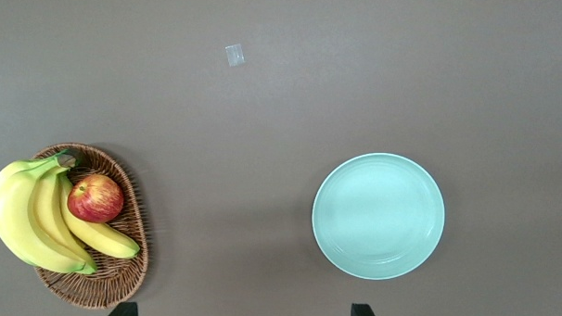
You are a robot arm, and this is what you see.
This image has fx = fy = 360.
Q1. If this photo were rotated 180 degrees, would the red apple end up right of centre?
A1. yes

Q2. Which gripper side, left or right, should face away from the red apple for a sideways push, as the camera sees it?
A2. right

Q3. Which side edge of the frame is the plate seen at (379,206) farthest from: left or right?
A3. left

